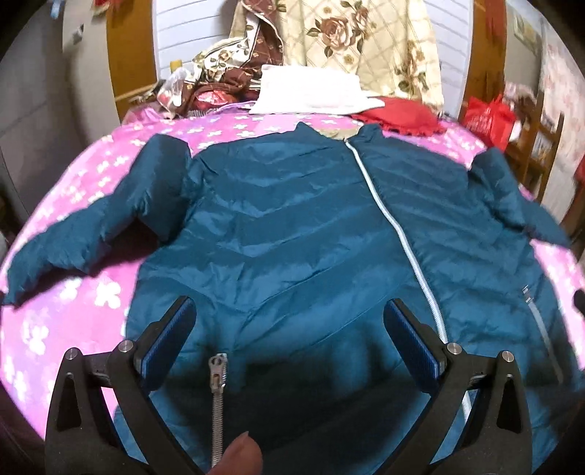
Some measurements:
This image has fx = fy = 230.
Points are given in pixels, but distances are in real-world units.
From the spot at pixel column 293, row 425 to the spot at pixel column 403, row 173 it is fourteen inches.
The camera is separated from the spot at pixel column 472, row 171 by thirteen inches.
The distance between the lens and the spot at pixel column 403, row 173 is thirteen inches.
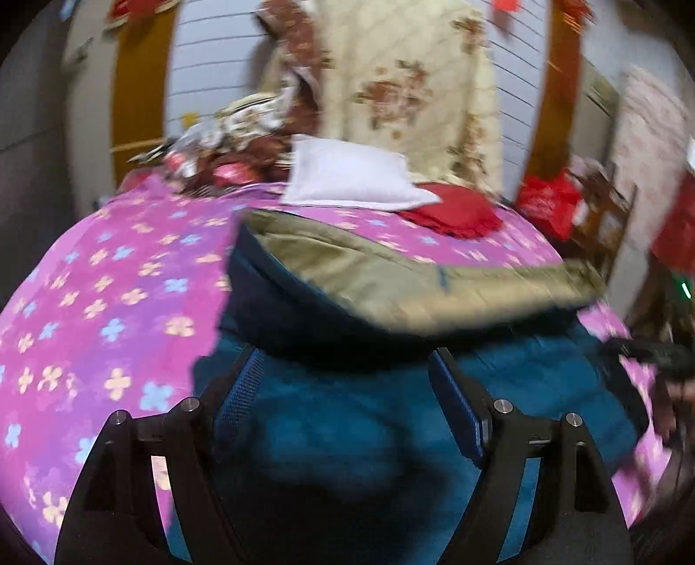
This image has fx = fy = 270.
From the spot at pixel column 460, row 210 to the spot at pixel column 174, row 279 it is twenty-eight inches.
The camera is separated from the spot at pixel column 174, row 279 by fourteen inches.
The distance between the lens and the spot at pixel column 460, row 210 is twenty-eight inches.
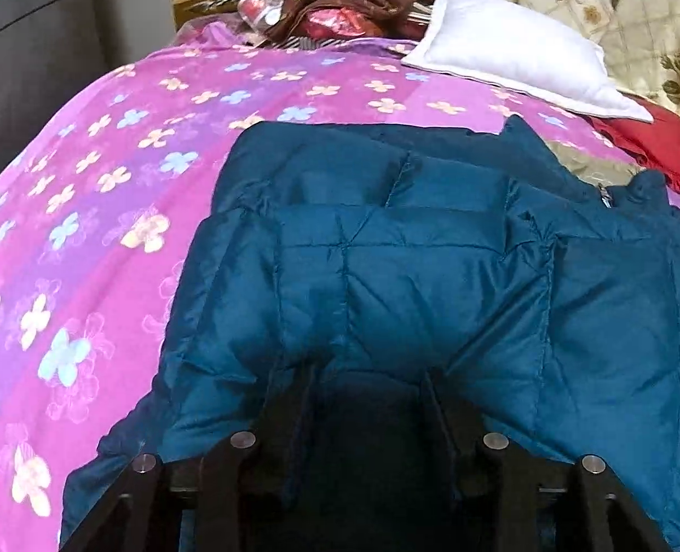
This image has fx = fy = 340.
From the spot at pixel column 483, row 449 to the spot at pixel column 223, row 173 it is seven inches.
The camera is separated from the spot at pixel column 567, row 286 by four inches.
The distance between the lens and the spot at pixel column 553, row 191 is eight inches.
